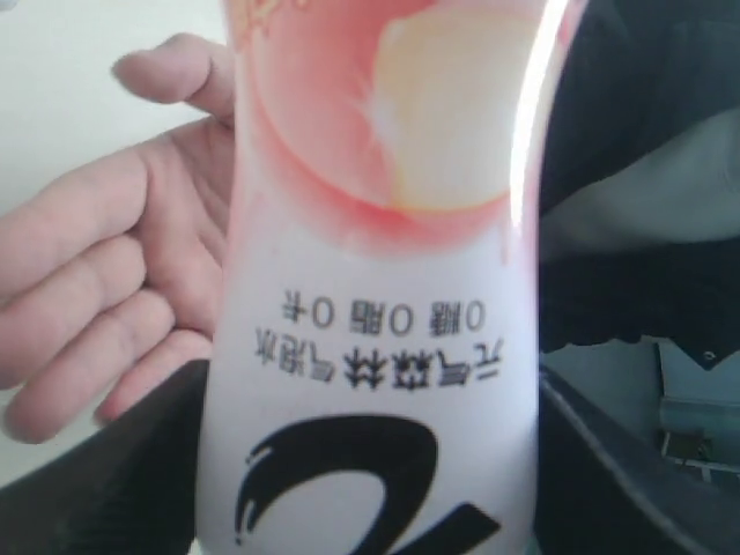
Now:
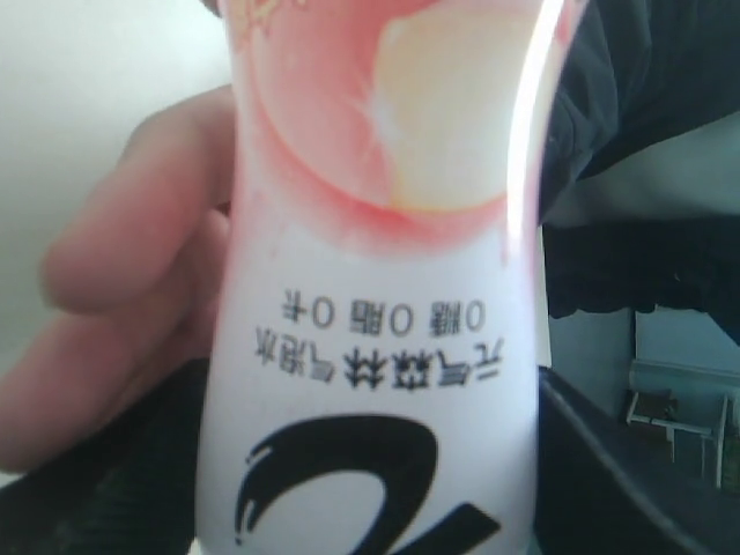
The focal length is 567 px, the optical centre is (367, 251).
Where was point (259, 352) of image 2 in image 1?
moved
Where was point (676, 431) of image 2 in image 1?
[713, 472]
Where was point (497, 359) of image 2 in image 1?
moved
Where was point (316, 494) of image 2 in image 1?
moved
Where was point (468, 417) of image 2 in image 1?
moved
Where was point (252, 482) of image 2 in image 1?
on the gripper
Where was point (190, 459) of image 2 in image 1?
on the gripper
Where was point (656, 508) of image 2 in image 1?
on the gripper
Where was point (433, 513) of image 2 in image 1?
moved
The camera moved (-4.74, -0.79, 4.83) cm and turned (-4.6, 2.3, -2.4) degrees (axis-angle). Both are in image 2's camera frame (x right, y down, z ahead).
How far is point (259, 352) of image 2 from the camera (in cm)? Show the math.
In image 1: it moved, so can't triangulate
Depth by eye ~ 7.4 cm
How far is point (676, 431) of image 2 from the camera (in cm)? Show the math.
In image 1: (713, 472)
Lens distortion: small
Without the rotation = (713, 472) rotated by (4.6, -2.3, 2.4) degrees = (665, 430)
Disparity in x = 665 - 676 = -11 px
Pixels from centre = 665 - 367 = 298 px
Depth = (focal length * move right - pixels from centre * move ahead) / disparity = (567 * (-4.74) - 298 * 4.83) / (-11) = (-2687.58 - 1439.34) / (-11) = -4126.92 / (-11) = 375.2 cm
